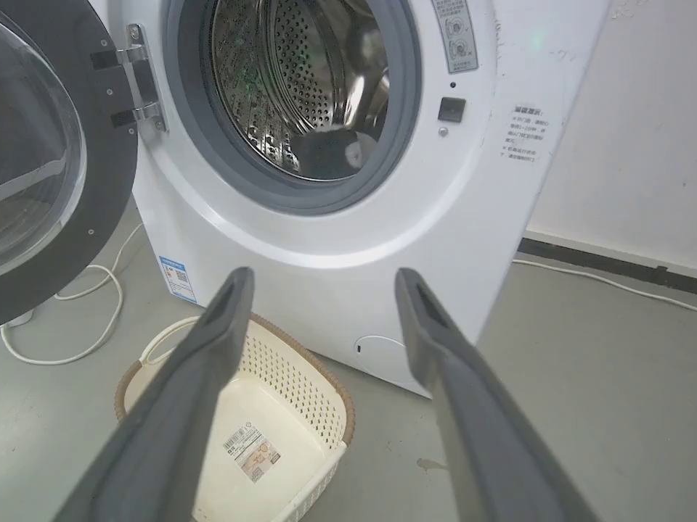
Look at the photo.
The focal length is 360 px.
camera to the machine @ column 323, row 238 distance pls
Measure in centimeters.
51.3 centimeters
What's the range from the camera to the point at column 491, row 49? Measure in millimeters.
309 millimeters
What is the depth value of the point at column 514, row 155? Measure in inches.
13.3 inches
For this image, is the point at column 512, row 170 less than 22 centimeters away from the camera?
no
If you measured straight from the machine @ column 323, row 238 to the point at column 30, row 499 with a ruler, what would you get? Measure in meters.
0.587 meters
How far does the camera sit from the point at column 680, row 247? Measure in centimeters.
83.3 centimeters
